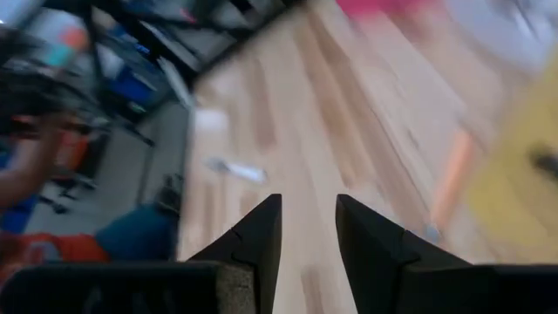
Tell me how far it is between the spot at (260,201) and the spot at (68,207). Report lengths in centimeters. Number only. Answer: 362.4
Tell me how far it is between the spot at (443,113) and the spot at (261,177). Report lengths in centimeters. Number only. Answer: 27.9
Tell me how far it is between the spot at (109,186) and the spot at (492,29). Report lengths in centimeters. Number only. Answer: 335.1
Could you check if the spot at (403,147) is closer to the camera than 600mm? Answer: yes
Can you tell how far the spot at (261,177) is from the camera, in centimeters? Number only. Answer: 47.1
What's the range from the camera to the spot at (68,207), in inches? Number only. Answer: 123.6
